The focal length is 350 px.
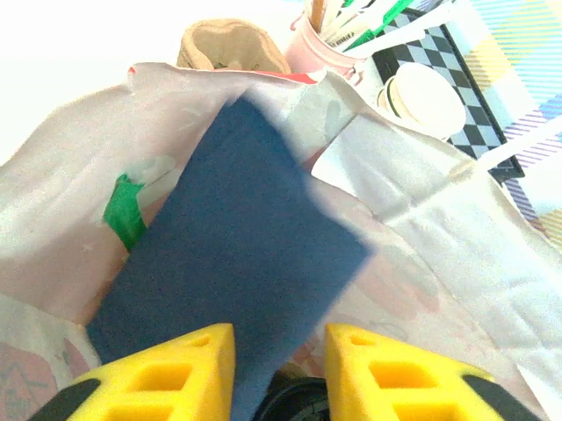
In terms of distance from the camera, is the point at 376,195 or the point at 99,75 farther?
the point at 99,75

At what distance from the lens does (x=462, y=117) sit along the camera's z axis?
1.171ft

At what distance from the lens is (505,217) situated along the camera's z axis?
13.0 cm

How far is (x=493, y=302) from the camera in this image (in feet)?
0.49

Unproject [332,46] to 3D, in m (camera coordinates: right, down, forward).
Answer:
(0.061, -0.177, 0.369)

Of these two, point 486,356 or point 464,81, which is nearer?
point 486,356

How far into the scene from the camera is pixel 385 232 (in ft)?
0.55

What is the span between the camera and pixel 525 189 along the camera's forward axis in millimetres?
636

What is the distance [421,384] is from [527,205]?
2.361 feet

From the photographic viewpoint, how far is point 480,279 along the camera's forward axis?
14.9 cm

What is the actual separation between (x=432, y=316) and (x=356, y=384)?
0.430 feet

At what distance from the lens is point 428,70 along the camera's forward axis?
0.37 meters

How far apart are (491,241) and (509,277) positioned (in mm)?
17

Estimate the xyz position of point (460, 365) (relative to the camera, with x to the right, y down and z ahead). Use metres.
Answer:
(0.036, 0.030, 0.067)

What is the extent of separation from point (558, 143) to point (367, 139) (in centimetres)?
63.6

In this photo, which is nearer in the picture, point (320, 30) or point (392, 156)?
point (392, 156)

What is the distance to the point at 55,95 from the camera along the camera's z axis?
13.69 inches
